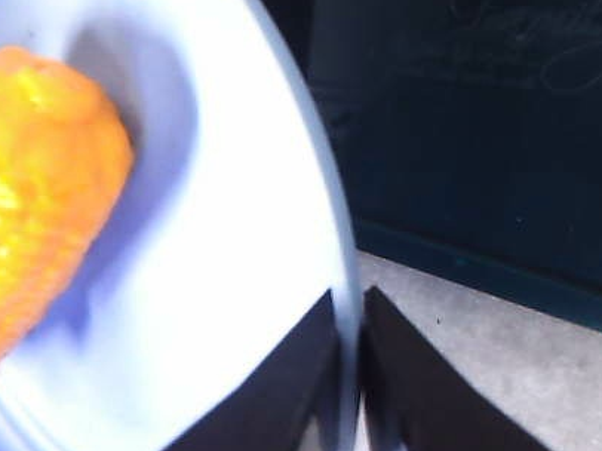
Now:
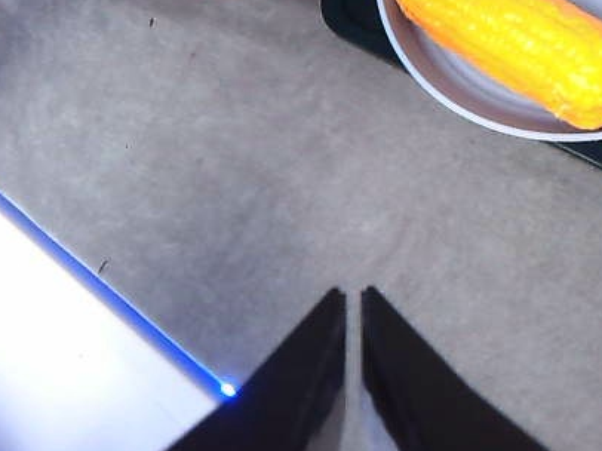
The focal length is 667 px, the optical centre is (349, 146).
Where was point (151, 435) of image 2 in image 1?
out of view
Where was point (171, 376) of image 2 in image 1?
out of view
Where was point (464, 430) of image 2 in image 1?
on the gripper
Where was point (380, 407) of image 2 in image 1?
on the gripper
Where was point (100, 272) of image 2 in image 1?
out of view
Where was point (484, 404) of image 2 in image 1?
on the gripper
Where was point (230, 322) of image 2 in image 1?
out of view
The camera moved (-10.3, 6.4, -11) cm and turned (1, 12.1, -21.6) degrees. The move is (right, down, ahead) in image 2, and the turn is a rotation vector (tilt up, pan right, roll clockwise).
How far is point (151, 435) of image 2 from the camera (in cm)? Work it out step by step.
Match in image 1: out of view, so can't triangulate
Depth by eye ~ 36.7 cm
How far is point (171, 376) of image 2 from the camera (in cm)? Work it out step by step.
Match in image 1: out of view, so can't triangulate
Depth by eye ~ 37.1 cm
